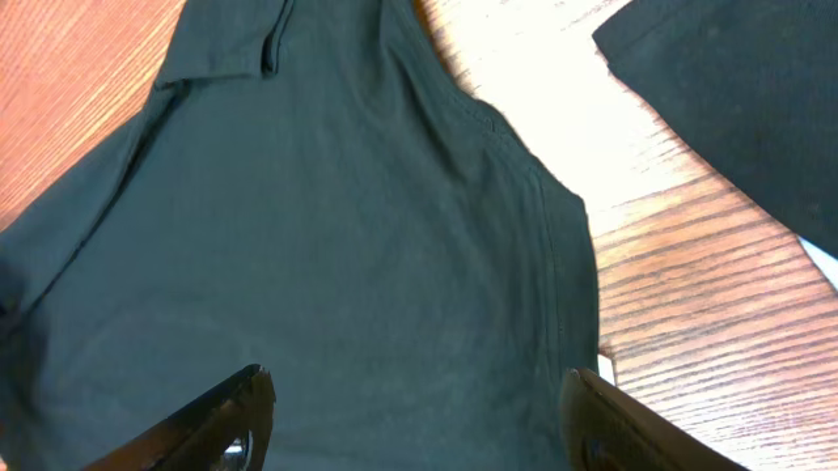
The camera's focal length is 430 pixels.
**Question:** Is the gap between the fingertips and the dark fabric near (316, 226) smaller than 30cm?
**Answer:** yes

